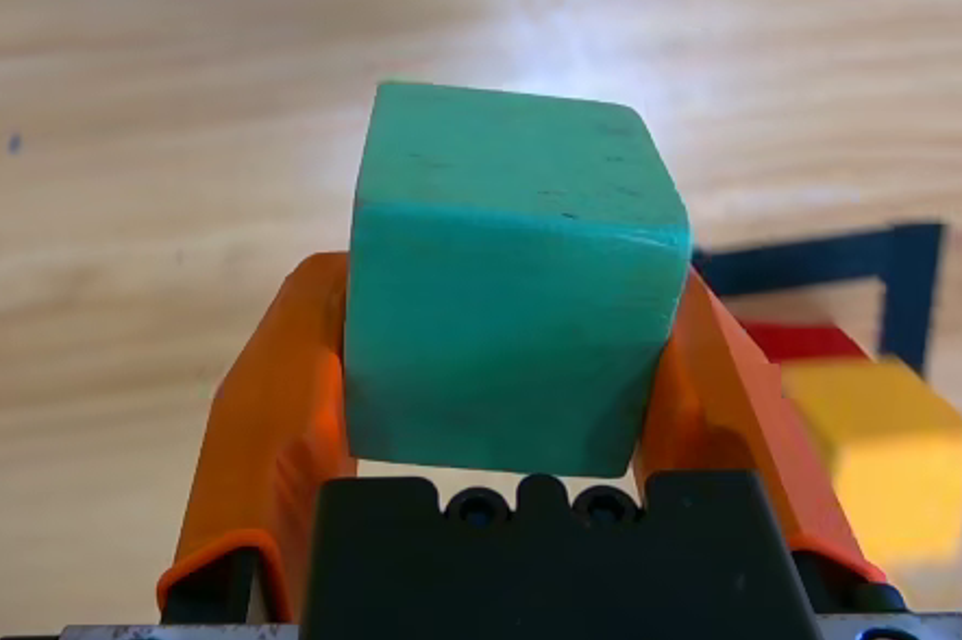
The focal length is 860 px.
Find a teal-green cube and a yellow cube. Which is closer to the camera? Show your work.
Teal-green cube: pixel (523, 225), depth ≈ 10.3 cm
Yellow cube: pixel (904, 458), depth ≈ 21.8 cm
Compare the depths: 10.3 < 21.8
Closer: teal-green cube
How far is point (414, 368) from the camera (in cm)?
11.4
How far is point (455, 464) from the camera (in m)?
0.123
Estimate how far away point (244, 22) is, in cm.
24.6
